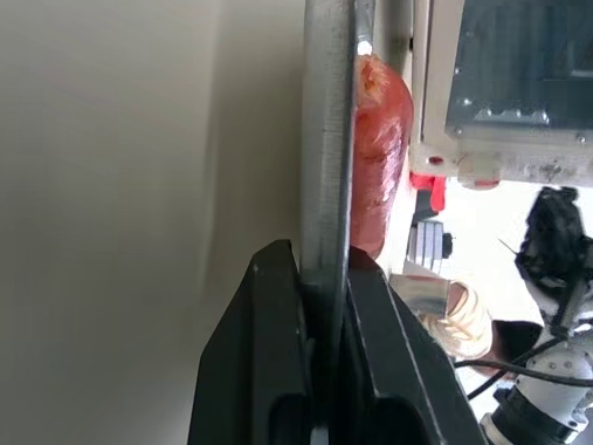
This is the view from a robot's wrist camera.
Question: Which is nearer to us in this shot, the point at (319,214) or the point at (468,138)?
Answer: point at (319,214)

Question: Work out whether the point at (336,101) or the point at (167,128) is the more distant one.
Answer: point at (167,128)

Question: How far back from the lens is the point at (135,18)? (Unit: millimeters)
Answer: 76

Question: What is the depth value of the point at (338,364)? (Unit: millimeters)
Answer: 68

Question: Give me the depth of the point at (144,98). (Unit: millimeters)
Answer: 80

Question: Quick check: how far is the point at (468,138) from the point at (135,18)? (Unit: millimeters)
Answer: 354

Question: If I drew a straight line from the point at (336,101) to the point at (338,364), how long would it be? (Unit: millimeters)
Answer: 38

